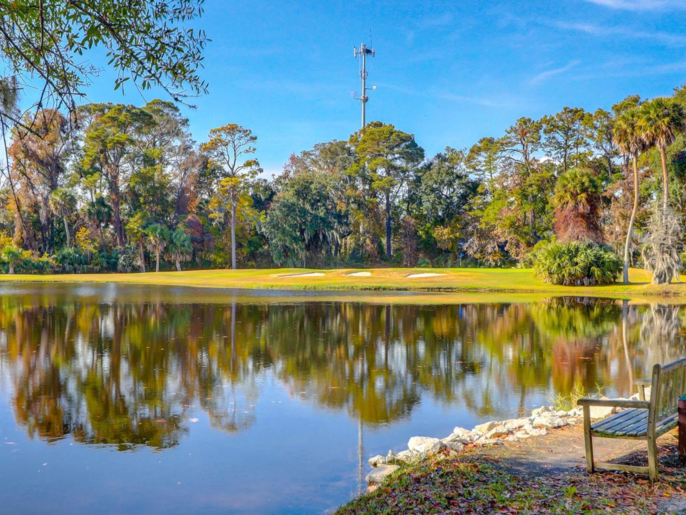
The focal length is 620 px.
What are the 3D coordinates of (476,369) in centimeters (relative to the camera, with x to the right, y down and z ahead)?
(282, 235, 1310)

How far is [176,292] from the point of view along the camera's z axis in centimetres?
3506

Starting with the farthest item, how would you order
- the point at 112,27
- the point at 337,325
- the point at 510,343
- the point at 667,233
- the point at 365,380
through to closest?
the point at 667,233, the point at 337,325, the point at 510,343, the point at 365,380, the point at 112,27

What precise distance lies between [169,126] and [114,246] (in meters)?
16.5

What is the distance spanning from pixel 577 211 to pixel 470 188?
2333 cm

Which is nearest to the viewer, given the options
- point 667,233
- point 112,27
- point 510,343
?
point 112,27

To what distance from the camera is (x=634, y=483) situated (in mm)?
5895

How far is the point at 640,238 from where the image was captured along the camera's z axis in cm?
4977

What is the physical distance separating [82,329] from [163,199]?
49.3 metres

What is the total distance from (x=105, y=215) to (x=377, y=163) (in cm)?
2810

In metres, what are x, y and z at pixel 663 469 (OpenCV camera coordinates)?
(3.21, 2.13, 6.25)

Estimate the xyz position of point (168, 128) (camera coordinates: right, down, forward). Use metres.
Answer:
(-20.19, -14.88, 71.67)

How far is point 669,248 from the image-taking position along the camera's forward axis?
3225cm

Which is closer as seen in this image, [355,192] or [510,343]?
[510,343]

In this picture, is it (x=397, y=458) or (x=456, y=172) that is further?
(x=456, y=172)

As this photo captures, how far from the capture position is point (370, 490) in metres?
6.62

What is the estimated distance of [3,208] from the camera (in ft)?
199

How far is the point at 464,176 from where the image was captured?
64655mm

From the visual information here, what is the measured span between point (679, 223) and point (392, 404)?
3708 cm

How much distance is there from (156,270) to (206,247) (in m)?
7.09

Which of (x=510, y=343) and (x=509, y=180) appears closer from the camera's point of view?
(x=510, y=343)

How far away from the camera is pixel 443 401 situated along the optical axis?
1048 cm

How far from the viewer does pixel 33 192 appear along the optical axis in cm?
585
